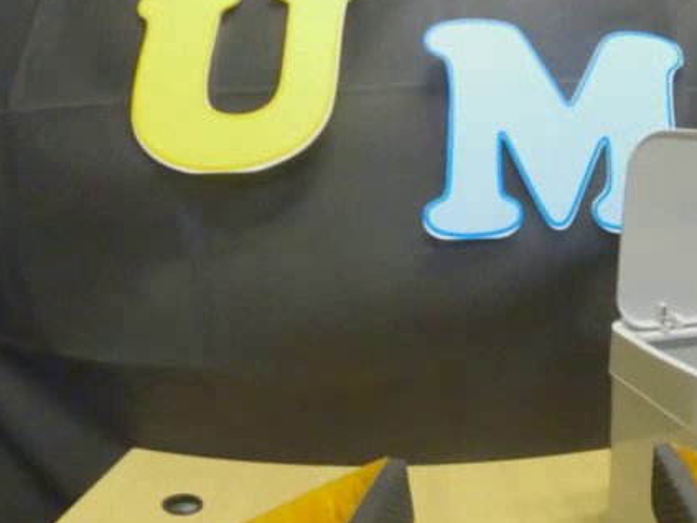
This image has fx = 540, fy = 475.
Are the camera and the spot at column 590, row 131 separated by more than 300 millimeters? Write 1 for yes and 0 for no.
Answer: 1
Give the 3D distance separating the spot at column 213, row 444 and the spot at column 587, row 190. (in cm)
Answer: 71.7 centimeters.
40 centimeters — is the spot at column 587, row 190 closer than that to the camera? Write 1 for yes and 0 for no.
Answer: 0
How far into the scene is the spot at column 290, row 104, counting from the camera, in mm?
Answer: 712 millimeters.
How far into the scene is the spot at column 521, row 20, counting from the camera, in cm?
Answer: 66.8 centimeters.
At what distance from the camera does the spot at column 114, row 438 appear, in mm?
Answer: 800 millimeters.
